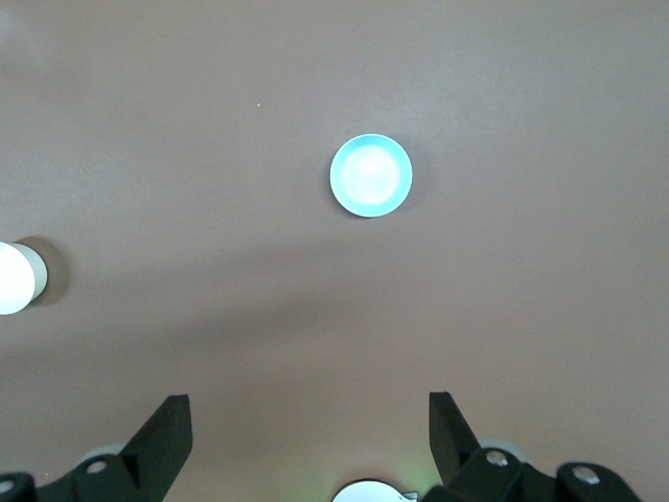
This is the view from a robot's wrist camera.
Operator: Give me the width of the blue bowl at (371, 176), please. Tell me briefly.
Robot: Just about 124mm.
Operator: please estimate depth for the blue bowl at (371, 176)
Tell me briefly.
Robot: Roughly 625mm.
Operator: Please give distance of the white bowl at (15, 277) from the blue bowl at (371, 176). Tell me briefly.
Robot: Just about 579mm.
